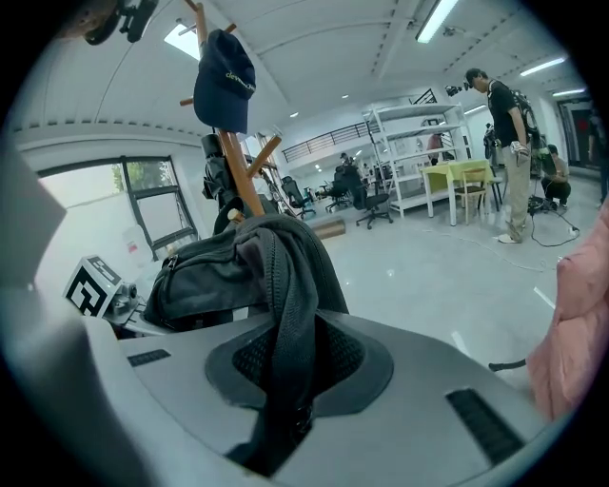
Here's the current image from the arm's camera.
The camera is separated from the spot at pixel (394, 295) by 0.93 meters.
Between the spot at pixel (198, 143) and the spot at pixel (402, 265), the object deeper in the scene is the spot at pixel (198, 143).
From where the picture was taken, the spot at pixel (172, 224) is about 2.03 meters away.
